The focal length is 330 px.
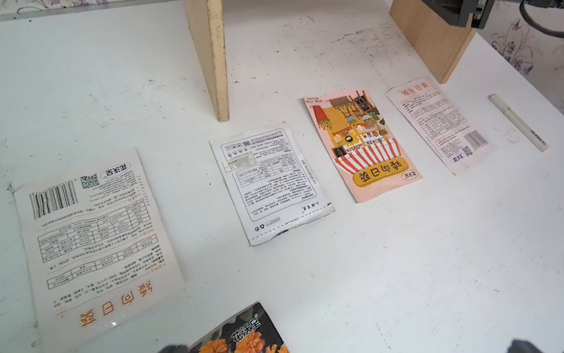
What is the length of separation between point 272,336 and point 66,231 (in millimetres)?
222

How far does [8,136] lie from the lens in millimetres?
428

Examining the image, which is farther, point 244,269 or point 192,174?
point 192,174

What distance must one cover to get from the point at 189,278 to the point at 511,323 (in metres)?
0.36

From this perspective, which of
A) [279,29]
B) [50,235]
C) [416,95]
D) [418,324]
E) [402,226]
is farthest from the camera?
[279,29]

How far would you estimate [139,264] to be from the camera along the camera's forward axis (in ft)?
1.18

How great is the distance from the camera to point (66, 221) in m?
0.38

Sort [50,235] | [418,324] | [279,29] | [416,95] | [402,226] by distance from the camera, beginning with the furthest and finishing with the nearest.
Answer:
1. [279,29]
2. [416,95]
3. [402,226]
4. [50,235]
5. [418,324]

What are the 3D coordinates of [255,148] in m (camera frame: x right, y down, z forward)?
(-0.031, -0.034, 0.440)

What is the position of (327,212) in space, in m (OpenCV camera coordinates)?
(0.058, 0.041, 0.400)

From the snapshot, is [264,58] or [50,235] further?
[264,58]

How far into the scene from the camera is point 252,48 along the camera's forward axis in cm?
54.5

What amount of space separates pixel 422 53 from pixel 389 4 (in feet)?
0.51

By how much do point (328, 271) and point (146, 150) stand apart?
0.25 metres

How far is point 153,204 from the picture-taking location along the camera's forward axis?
39.2 centimetres

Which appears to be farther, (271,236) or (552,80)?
(552,80)

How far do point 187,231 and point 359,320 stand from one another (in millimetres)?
204

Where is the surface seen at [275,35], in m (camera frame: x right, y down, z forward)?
(-0.007, -0.224, 0.569)

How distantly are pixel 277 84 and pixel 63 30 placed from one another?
295mm

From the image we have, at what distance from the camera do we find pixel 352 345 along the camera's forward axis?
12.92 inches

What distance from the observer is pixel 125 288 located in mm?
349

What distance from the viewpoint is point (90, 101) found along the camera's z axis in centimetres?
46.3

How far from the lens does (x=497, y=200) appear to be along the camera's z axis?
0.43 m
